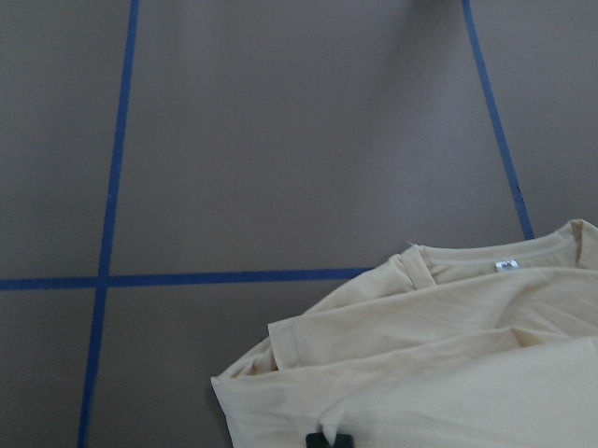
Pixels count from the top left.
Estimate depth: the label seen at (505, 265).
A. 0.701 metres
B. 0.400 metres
B
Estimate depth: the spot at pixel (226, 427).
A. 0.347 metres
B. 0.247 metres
A
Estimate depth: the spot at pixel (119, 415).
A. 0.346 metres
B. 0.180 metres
A
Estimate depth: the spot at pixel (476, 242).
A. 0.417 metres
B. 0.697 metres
A
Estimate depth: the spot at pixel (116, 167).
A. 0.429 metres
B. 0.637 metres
A
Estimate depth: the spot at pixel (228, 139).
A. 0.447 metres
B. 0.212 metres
A
